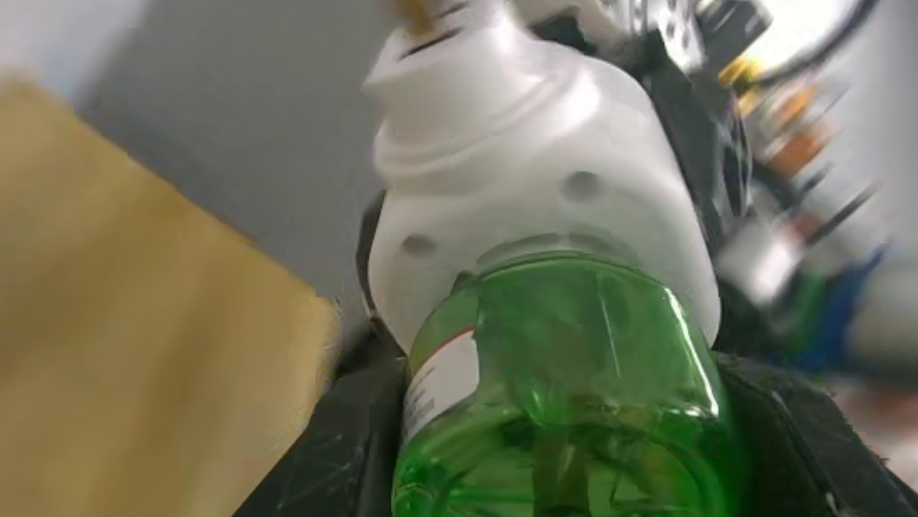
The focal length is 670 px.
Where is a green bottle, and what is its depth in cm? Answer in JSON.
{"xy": [559, 440], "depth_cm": 7.0}
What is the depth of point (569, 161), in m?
0.088
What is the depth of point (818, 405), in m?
0.074
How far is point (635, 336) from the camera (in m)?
0.082
